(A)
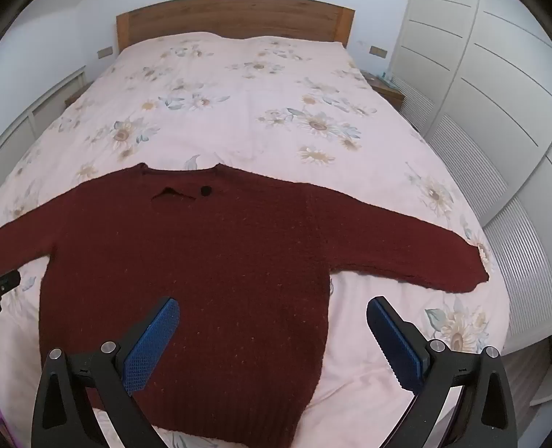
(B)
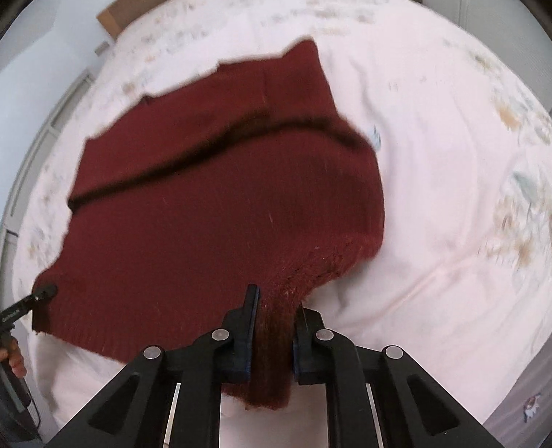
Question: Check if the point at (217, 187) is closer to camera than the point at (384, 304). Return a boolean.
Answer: False

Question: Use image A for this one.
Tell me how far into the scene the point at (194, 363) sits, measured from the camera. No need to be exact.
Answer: Approximately 230 mm.

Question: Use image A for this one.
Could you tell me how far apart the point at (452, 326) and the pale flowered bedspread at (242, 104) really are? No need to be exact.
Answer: Approximately 793 mm.

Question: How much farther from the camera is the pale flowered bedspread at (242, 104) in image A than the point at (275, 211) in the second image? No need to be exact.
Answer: 442 mm.

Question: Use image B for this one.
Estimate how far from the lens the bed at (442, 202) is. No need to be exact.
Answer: Approximately 166 mm.

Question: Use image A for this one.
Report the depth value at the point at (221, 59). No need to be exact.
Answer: Approximately 932 mm.

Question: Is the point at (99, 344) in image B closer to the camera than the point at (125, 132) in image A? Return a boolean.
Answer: True

